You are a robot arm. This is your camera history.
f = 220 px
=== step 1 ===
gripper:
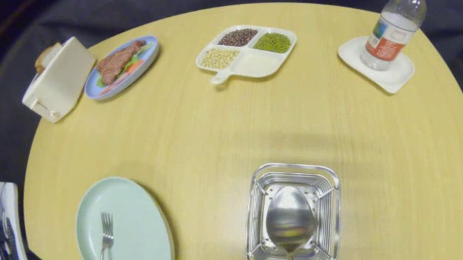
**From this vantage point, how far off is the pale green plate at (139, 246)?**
Close to 0.252 m.

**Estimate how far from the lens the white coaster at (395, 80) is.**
0.294 m or so.

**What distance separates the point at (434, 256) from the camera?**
The camera is 0.143 m from the point at (434, 256).

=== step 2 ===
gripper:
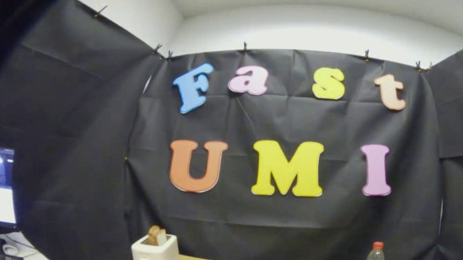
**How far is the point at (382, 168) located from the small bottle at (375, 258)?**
Approximately 0.660 m.

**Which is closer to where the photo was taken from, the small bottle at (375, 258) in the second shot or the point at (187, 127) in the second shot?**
The small bottle at (375, 258) in the second shot is the nearer one.

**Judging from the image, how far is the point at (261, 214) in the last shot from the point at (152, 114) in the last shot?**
The distance is about 0.932 m.

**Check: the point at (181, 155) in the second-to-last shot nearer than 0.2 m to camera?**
no

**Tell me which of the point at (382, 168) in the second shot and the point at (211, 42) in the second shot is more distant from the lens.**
Looks like the point at (211, 42) in the second shot.

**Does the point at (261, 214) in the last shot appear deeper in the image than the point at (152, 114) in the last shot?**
no

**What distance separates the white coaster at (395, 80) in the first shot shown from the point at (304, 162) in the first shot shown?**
Estimated: 0.243 m.

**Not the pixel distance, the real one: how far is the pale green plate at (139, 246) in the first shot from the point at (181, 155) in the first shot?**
Approximately 0.166 m.

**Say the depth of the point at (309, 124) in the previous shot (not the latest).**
Its depth is about 0.290 m.

